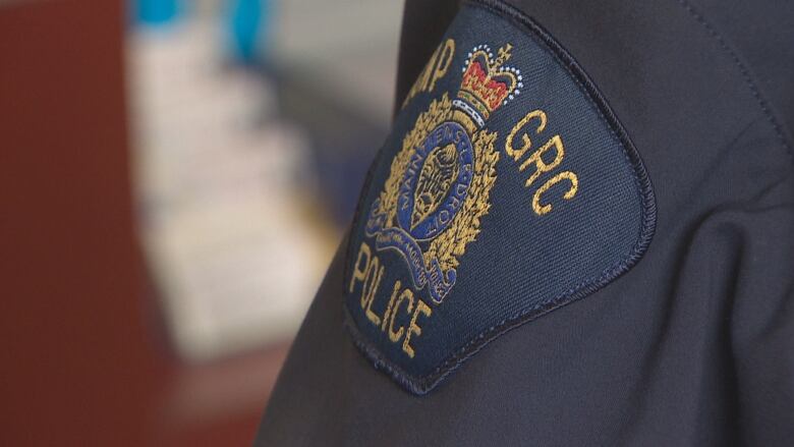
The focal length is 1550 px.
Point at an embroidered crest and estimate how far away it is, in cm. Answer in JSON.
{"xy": [444, 176], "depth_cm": 34.8}
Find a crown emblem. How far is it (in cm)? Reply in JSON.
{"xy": [487, 82], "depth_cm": 34.2}
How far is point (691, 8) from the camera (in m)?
0.320
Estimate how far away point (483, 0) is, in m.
0.349
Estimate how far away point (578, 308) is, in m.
0.329
